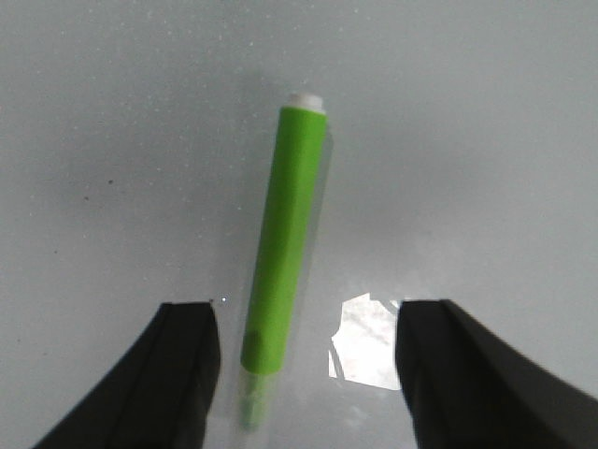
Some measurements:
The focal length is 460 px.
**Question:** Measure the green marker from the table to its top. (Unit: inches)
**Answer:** ~0.8 inches

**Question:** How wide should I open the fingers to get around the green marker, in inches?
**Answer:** ~0.6 inches

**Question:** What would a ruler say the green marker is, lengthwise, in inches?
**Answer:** ~4.9 inches

